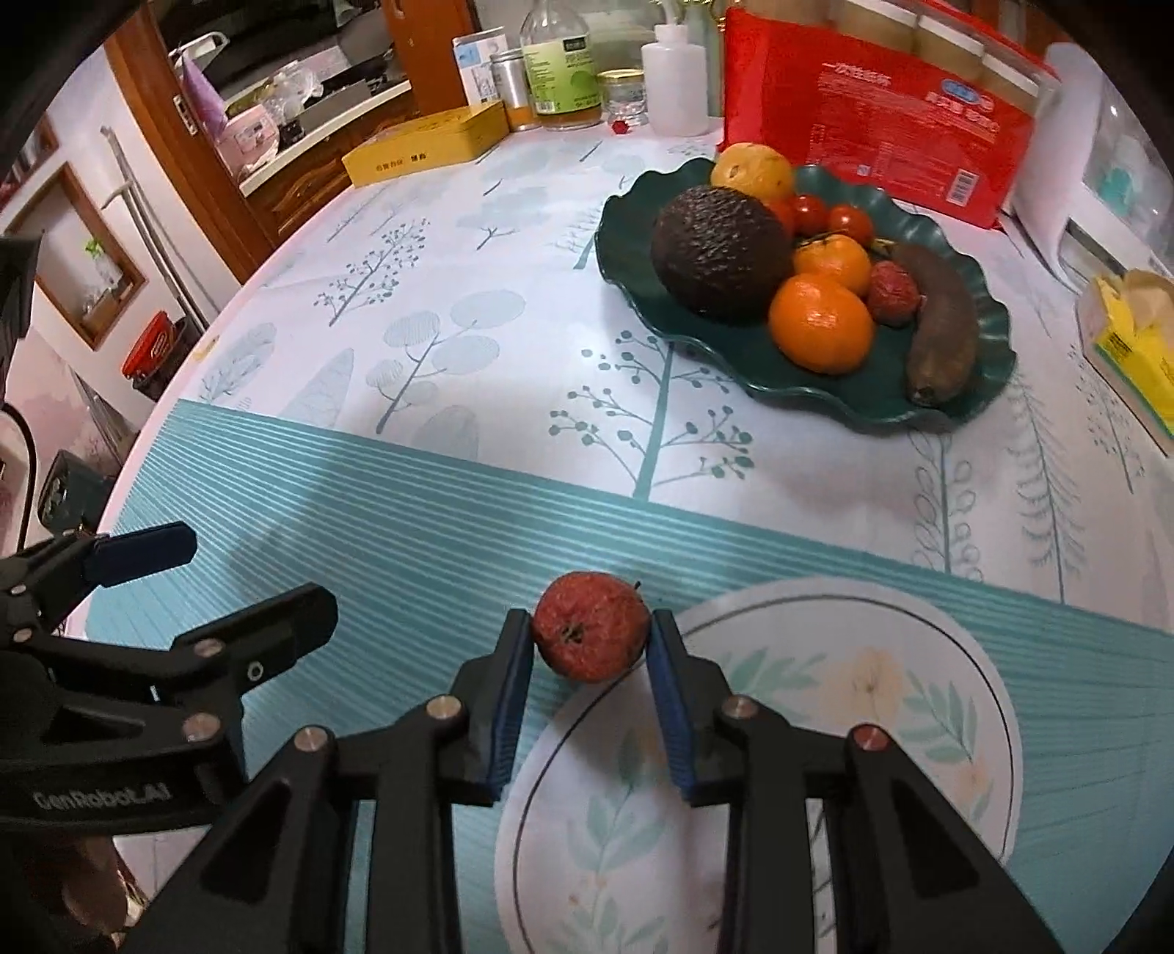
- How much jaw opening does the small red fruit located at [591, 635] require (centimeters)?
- Something like 2.8 cm.
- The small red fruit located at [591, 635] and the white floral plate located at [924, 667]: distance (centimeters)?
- Approximately 12.3 cm.
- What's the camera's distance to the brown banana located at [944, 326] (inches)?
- I'd estimate 5.4 in.
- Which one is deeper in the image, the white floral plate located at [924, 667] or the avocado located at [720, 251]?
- The avocado, I'd say.
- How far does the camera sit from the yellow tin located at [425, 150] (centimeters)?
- About 33.9 cm.
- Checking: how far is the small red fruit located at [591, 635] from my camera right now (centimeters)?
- 9.9 cm from the camera.
